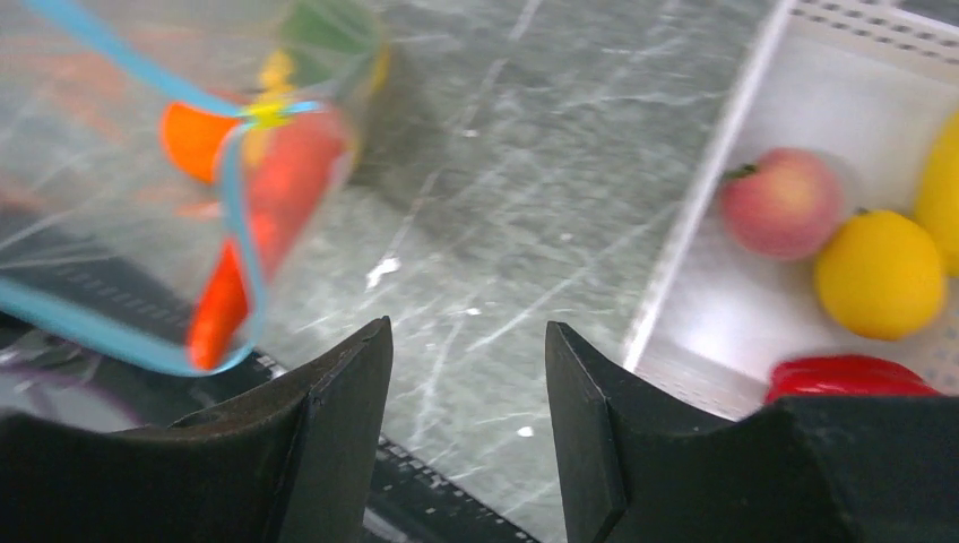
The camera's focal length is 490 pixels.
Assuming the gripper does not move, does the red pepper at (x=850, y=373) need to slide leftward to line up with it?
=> yep
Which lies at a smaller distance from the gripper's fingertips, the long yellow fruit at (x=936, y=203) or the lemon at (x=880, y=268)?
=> the lemon
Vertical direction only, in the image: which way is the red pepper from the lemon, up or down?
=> down
